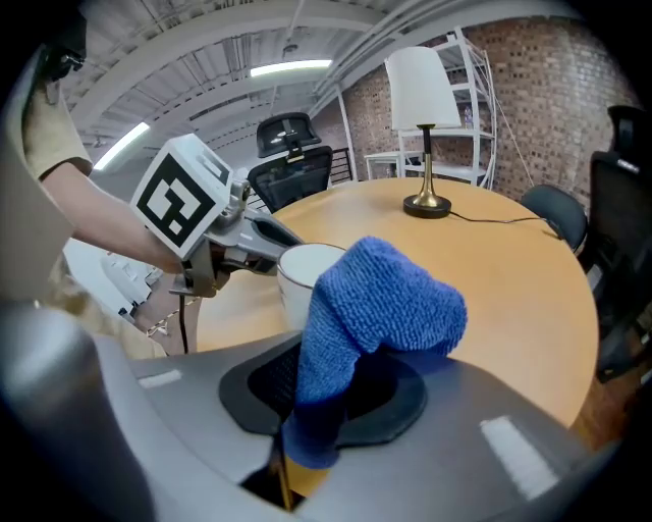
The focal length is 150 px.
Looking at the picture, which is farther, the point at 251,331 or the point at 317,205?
the point at 317,205

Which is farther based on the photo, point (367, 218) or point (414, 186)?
point (414, 186)

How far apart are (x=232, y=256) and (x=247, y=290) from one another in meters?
0.181

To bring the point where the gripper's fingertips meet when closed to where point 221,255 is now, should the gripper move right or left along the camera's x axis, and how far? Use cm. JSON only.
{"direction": "left", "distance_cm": 9.1}

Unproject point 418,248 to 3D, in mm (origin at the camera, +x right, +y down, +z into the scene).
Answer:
(169, -16, 263)

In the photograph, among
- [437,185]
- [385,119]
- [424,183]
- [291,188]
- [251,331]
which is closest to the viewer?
[251,331]

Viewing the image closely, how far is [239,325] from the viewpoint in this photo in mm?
211

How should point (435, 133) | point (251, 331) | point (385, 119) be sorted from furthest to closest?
1. point (385, 119)
2. point (435, 133)
3. point (251, 331)

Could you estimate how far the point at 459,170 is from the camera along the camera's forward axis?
47.25 inches

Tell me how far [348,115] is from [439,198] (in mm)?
4055

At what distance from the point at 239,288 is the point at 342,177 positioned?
4.154 m

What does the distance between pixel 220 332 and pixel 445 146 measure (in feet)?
8.920

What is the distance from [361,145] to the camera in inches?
121.92

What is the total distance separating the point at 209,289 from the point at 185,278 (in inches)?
1.26

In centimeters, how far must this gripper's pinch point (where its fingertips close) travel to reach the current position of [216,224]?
11.8

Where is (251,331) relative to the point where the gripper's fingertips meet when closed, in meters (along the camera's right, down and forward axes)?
(-0.105, 0.057, 0.092)

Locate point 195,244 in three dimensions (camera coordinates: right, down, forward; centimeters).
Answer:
(-10.3, -1.0, 9.8)

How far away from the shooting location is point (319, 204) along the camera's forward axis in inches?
24.35

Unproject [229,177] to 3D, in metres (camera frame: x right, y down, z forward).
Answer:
(-0.094, -0.076, 0.124)

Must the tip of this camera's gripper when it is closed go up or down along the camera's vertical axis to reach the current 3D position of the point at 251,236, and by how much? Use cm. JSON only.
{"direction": "up", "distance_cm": 7.3}

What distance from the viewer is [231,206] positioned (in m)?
0.129

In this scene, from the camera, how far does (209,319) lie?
0.766 ft

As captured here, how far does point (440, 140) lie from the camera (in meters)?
1.511

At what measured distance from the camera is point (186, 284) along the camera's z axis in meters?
0.144

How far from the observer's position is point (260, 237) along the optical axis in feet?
0.485

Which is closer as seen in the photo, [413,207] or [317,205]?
[413,207]

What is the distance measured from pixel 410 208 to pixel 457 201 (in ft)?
0.653
